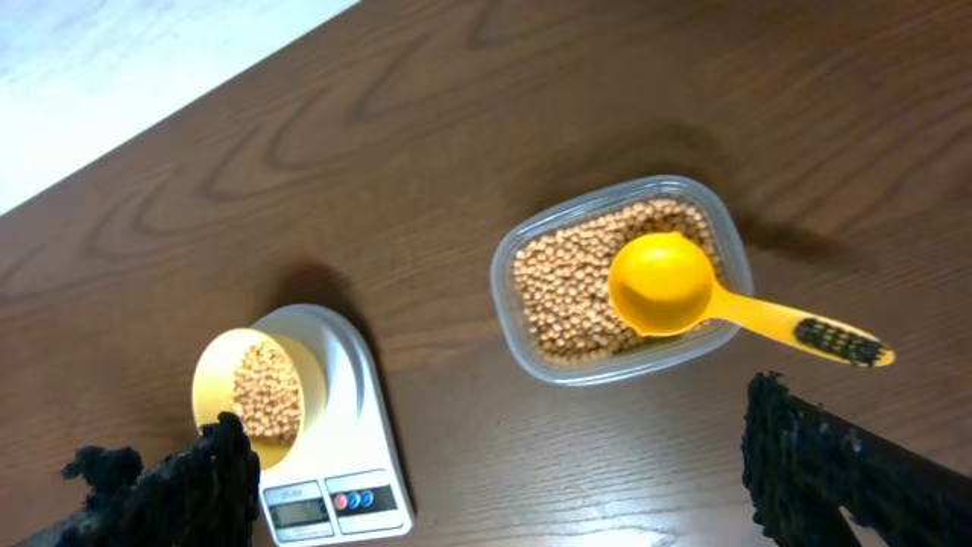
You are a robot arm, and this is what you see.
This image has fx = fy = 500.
The TCP must translate sideways to align with the bowl at <673, 350>, by 12.0 centimetres right.
Ignoring sideways offset, the scale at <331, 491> is ahead of the fingertips along the gripper's pointing direction by 25.0 centimetres.
The gap between the jaw tips and the yellow scoop is about 25.6 centimetres.
In the plane normal to the approach direction, the tool must move to align with the scale by 13.8 centimetres left and 29.7 centimetres down.
Ignoring sideways offset, the bowl at <673, 350> is ahead of the fingertips along the gripper's pointing direction by 19.1 centimetres.
